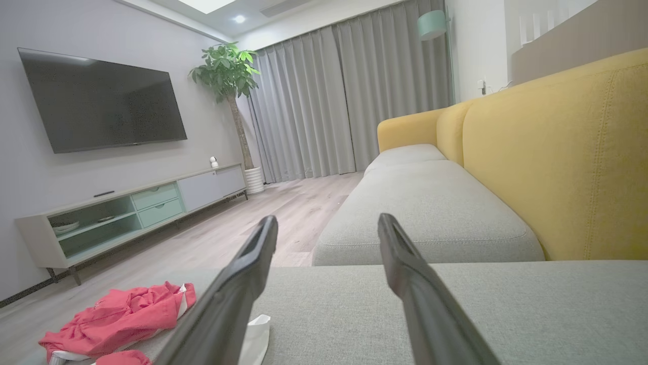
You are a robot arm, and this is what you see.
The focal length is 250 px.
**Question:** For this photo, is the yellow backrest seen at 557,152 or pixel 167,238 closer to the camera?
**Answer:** The yellow backrest seen at 557,152

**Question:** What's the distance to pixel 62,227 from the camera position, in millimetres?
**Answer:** ~1581 millimetres

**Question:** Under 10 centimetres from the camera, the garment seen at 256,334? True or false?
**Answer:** False

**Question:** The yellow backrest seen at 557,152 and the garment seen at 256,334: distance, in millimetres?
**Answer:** ~661 millimetres

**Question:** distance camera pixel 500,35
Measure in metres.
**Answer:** ~1.475 metres

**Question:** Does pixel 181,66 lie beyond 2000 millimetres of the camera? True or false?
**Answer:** True

